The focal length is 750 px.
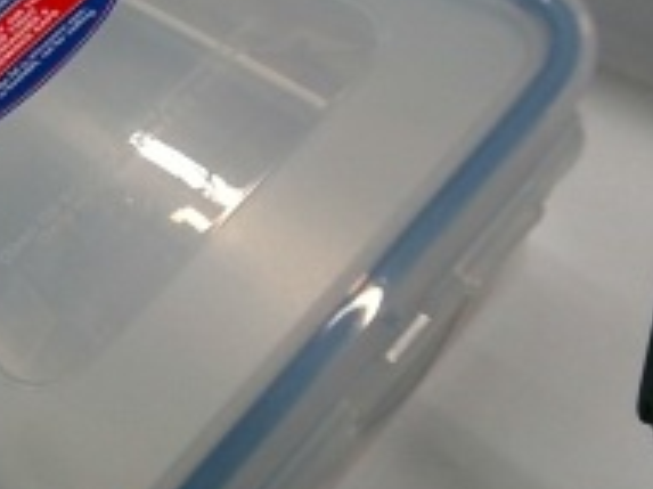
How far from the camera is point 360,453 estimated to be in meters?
0.16

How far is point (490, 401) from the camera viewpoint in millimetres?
162

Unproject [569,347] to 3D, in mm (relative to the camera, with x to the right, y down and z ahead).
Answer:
(51, 22, 165)

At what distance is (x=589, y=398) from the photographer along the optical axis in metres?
0.16

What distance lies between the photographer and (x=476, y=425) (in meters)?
0.16

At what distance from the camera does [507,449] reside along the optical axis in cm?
15.7

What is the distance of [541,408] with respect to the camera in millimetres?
160

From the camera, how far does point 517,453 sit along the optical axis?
6.15 inches

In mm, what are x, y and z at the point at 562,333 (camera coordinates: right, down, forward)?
(50, 19, 166)

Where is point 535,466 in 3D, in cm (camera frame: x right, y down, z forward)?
(4.1, 4.4, 15.4)

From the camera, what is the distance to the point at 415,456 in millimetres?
159

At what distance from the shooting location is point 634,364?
16.1cm
